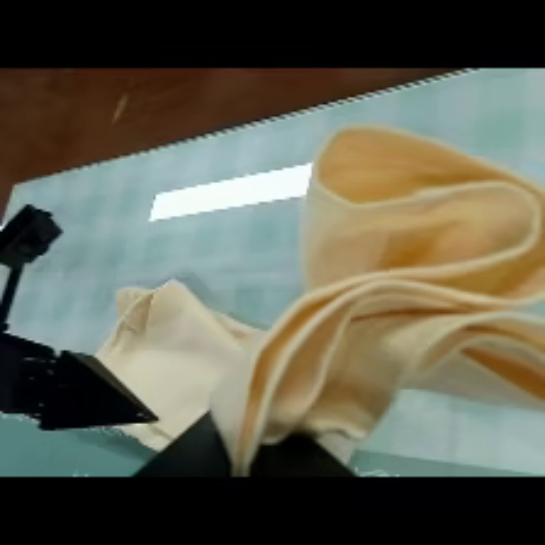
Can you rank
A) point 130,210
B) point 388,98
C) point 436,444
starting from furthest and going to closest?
point 130,210
point 388,98
point 436,444

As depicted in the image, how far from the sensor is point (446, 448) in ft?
1.368

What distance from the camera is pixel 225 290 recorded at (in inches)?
23.73

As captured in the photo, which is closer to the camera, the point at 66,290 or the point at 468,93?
the point at 468,93

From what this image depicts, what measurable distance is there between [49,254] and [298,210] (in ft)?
1.362

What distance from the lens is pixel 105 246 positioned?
750mm

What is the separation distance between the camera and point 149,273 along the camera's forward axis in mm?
682

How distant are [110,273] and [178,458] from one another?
60.8cm

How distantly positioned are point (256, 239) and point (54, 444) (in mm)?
344

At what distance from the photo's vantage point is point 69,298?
0.758 metres

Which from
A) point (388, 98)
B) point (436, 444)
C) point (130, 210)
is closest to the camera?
point (436, 444)

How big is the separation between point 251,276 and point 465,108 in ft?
0.839

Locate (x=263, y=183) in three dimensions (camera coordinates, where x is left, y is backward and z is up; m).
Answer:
(-0.031, -0.624, 0.133)

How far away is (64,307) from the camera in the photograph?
2.479ft

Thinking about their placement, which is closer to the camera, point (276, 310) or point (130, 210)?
point (276, 310)

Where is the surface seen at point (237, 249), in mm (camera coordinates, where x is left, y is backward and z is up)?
(-1, -613, 59)

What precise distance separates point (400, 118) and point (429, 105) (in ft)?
0.094

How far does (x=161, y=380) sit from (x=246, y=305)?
0.123 m

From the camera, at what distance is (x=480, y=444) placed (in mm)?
405

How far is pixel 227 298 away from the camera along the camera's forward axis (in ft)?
1.959

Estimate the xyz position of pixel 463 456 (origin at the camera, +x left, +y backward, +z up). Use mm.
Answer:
(-166, -408, -112)

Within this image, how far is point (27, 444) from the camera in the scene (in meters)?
0.696

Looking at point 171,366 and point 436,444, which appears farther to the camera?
point 171,366
